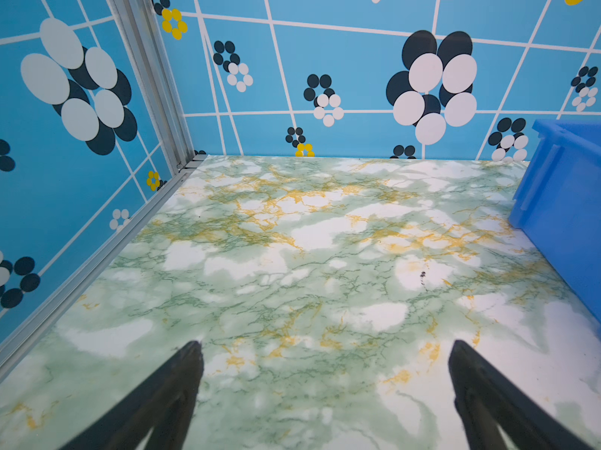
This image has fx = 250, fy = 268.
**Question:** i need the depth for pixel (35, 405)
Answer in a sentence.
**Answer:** In this image, the depth of pixel (35, 405) is roughly 0.196 meters.

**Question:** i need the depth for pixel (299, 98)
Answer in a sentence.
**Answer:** In this image, the depth of pixel (299, 98) is roughly 0.432 meters.

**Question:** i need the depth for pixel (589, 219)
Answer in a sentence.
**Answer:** In this image, the depth of pixel (589, 219) is roughly 0.198 meters.

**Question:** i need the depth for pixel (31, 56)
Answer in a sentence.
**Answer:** In this image, the depth of pixel (31, 56) is roughly 0.270 meters.

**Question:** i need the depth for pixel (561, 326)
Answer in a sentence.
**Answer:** In this image, the depth of pixel (561, 326) is roughly 0.197 meters.

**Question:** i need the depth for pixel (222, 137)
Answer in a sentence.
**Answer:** In this image, the depth of pixel (222, 137) is roughly 0.482 meters.

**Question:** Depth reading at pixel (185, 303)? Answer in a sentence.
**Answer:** The depth of pixel (185, 303) is 0.245 meters.

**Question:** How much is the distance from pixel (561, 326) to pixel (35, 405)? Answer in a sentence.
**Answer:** Measured point to point, pixel (561, 326) and pixel (35, 405) are 0.398 meters apart.

